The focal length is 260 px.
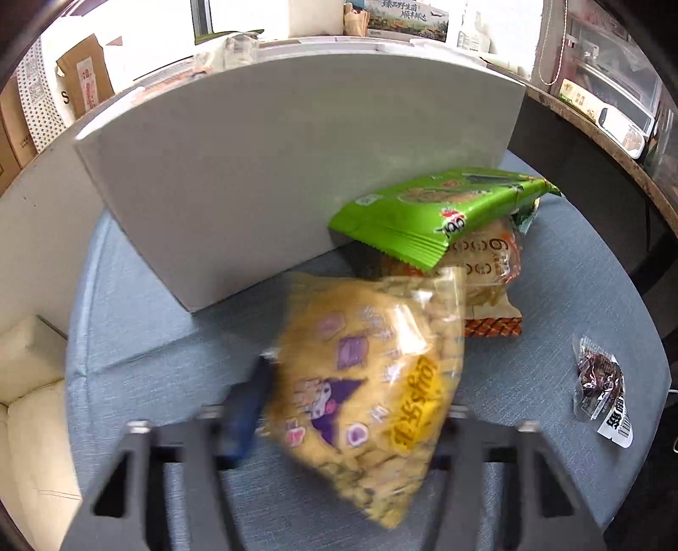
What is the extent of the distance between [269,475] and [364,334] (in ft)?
0.272

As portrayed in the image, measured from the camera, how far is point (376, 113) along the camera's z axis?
99mm

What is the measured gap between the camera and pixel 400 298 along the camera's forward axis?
0.082 metres

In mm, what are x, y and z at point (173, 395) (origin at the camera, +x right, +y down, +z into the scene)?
(-89, 56, 115)

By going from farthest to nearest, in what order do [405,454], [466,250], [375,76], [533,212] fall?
[533,212], [466,250], [375,76], [405,454]

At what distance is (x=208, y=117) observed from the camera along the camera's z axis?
0.068 m

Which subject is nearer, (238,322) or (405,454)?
(405,454)

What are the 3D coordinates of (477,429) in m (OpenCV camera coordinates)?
(0.045, 0.043, 0.065)

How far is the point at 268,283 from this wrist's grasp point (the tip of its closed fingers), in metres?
0.062

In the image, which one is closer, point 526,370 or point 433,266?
point 433,266

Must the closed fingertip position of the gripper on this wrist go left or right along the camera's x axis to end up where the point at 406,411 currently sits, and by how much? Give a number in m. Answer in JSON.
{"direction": "right", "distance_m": 0.020}

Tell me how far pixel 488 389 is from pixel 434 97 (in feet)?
0.528

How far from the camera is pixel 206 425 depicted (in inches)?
2.60

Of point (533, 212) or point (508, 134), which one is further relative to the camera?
point (533, 212)

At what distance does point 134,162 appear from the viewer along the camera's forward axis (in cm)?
6.3

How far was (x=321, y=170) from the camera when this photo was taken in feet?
0.372

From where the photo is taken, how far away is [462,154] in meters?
0.151

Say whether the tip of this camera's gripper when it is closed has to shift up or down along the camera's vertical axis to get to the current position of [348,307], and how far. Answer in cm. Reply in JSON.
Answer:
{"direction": "up", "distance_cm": 3.0}

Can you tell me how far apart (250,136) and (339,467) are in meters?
0.120

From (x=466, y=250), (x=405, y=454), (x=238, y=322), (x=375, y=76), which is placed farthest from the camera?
(x=238, y=322)

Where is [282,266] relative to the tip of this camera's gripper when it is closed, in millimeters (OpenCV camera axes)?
(-31, -51, 24)

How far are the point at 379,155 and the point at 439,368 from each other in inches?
4.28

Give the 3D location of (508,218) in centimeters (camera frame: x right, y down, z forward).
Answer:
(10.2, -4.4, 12.3)

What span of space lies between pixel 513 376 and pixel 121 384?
23.7 cm

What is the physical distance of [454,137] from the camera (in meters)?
0.134

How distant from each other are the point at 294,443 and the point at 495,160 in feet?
0.822

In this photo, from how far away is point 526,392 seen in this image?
0.371ft
